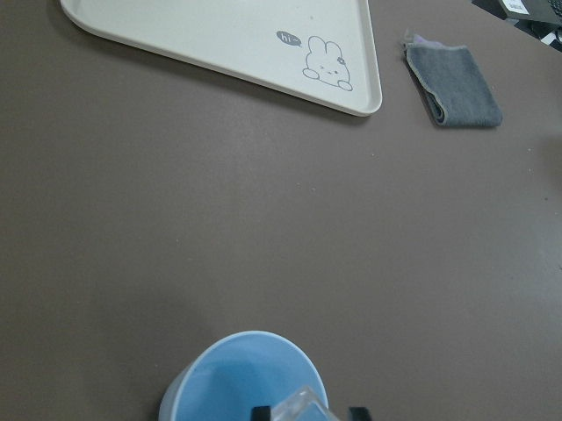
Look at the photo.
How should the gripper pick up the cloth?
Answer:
Pinch a folded edge from above and lift slowly so it doesn't unfold.
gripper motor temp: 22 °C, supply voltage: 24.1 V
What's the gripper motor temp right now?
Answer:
22 °C
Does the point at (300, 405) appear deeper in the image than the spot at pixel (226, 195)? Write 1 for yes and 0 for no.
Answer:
0
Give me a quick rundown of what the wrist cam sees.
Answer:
A dark brownish-grey tabletop with a white tray at the top and a folded blue-grey cloth to the upper right. At the bottom is a light blue cup, with a clear object and dark gripper tips at its rim. Part of some dark equipment shows in the top right corner.
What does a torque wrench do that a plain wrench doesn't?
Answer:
It lets you tighten a fastener to a specific set torque.
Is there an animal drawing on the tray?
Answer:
Yes, a bunny.
